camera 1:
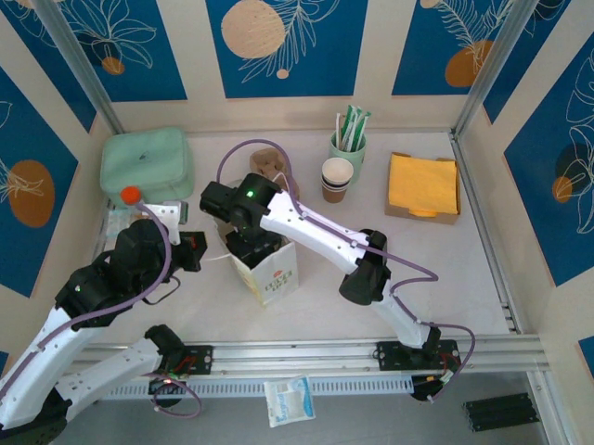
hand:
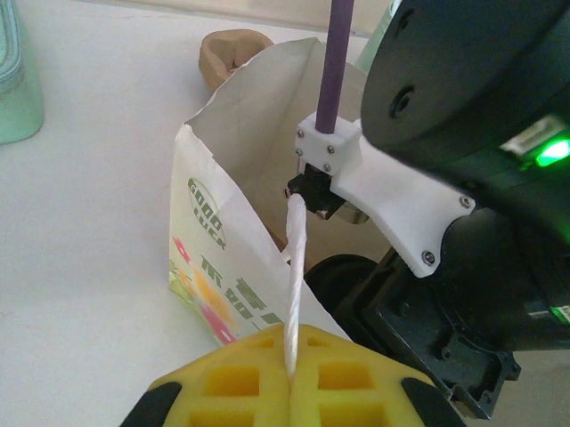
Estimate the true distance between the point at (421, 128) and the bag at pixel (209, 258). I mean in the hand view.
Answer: Roughly 16.0 centimetres
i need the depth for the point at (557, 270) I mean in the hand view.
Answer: Roughly 10.3 centimetres
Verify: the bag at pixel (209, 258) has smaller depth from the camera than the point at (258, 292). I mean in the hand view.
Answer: No
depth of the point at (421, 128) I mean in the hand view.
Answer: Roughly 6.1 centimetres
